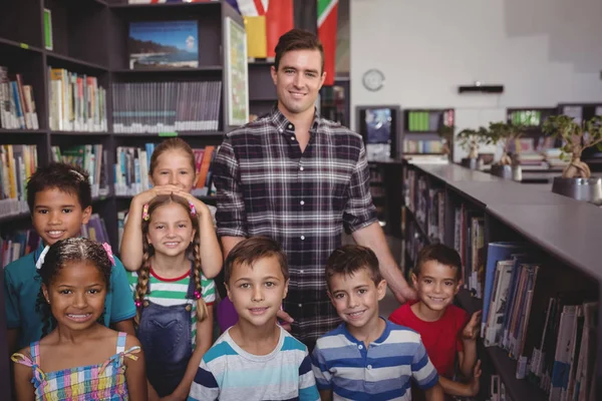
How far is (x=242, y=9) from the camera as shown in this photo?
6.38 metres

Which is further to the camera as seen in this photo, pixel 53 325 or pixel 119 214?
pixel 119 214

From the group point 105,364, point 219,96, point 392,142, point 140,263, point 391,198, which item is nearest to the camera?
point 105,364

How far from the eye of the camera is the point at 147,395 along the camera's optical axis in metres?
1.85

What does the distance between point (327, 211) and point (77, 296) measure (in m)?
0.95

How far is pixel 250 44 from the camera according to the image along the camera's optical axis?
564 cm

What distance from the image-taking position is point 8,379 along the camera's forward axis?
129 centimetres

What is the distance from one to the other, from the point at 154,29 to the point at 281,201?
2636mm

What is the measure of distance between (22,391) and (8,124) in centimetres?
206

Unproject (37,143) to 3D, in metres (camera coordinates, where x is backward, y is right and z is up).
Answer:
(-3.43, -1.56, 0.34)

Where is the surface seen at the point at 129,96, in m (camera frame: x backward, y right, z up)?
(-4.12, -1.22, 0.74)

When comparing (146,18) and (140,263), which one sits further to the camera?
(146,18)

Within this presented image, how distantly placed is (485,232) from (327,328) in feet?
2.29

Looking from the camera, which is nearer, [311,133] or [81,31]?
[311,133]

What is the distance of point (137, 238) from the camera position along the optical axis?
78.2 inches

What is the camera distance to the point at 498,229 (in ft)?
6.27

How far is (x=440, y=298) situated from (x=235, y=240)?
2.51 ft

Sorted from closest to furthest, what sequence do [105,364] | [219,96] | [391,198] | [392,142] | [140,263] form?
1. [105,364]
2. [140,263]
3. [219,96]
4. [391,198]
5. [392,142]

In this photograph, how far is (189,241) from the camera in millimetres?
1980

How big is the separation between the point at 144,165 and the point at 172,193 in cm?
223

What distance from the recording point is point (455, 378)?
213cm

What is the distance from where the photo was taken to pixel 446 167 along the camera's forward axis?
395 centimetres

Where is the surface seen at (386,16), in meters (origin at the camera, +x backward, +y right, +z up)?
(-9.91, 1.47, 3.15)
